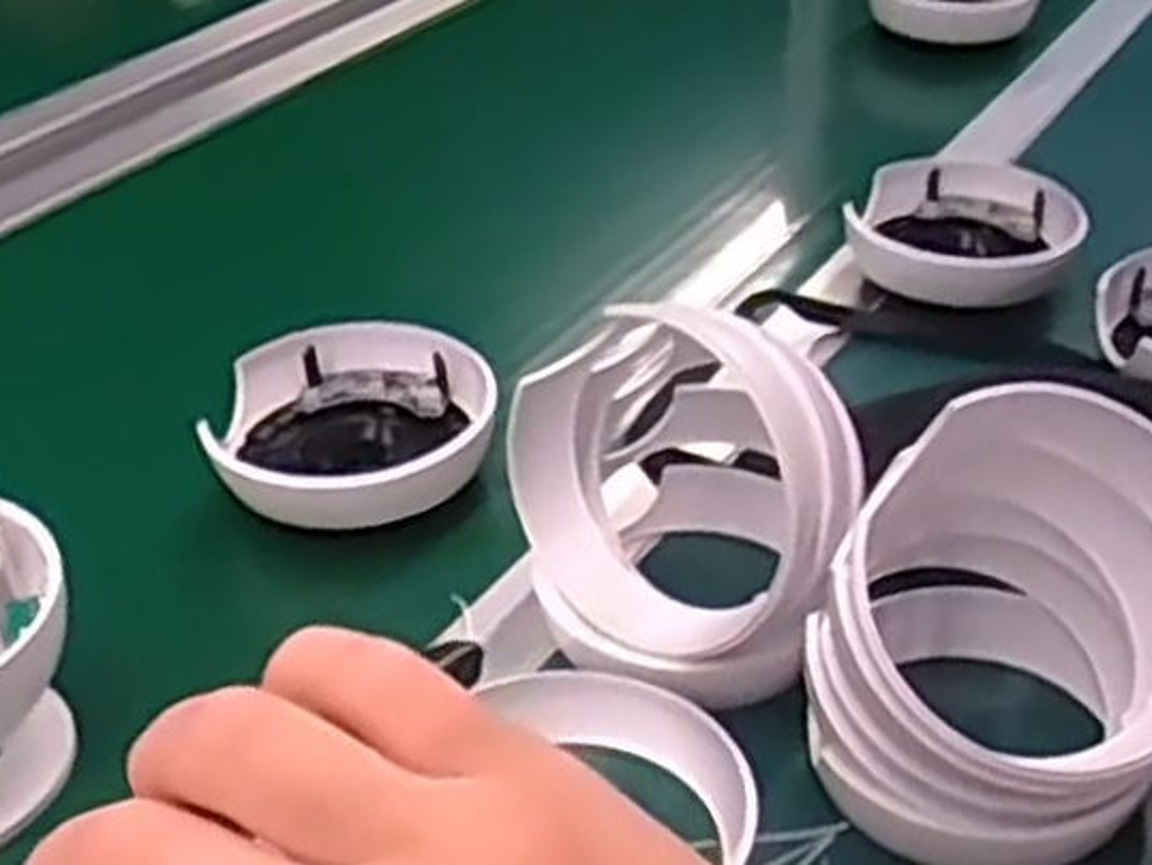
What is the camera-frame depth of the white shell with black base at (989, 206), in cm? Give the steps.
Edges: (841, 212), (1086, 238)
Actual size parallel to the image plane ≈ 12.4 cm
Apparent size = √((1086 − 841)² + (238 − 212)²) = 246 px
Focal length ≈ 1520 px
Distance = focal length × actual size / apparent size = 1520 × 12.4 / 246 = 76.6 cm
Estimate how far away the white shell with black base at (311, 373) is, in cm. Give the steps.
Edges: (195, 424), (495, 424)
Actual size parallel to the image plane ≈ 12.4 cm
Apparent size = 495 − 195 = 300 px
Distance = focal length × actual size / apparent size = 1520 × 12.4 / 300 = 62.8 cm
